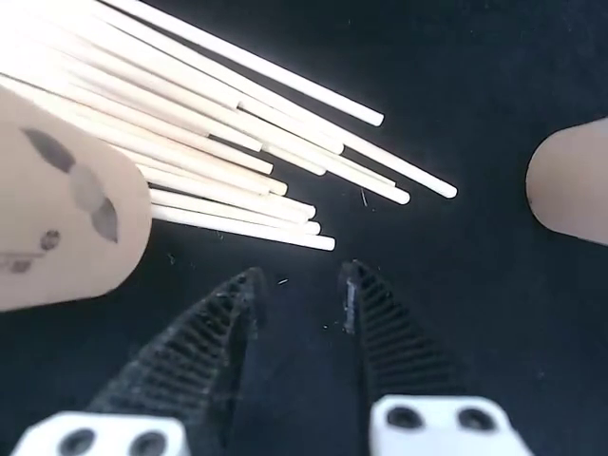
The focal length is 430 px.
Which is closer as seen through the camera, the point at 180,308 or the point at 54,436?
the point at 54,436

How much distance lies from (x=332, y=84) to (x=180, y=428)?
0.152 m

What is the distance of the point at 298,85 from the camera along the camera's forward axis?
17.8cm

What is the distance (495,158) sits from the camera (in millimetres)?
203

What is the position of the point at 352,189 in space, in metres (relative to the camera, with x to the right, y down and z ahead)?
(0.024, -0.015, 0.190)

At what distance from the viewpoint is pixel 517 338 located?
0.214 metres

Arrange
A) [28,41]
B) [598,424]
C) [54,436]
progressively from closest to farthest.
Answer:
[54,436]
[28,41]
[598,424]

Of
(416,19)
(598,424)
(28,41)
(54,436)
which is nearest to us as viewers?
(54,436)

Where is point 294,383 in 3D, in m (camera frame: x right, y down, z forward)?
(-0.002, 0.072, 0.195)

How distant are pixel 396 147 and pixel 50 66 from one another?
141 millimetres

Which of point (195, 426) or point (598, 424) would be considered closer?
point (195, 426)

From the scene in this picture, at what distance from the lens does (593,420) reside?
0.229m

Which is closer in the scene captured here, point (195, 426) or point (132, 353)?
point (195, 426)

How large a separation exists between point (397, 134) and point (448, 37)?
49mm

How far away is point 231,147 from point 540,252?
0.513ft

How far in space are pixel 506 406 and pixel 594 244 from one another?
92 millimetres

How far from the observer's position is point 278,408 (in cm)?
19.4

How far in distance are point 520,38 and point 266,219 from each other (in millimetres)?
144

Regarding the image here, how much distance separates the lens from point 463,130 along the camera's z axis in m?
0.198

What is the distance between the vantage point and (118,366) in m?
0.180

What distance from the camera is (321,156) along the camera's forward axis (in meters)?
0.181

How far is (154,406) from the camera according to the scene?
0.076 metres

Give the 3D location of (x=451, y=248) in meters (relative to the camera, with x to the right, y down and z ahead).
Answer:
(0.072, 0.012, 0.203)
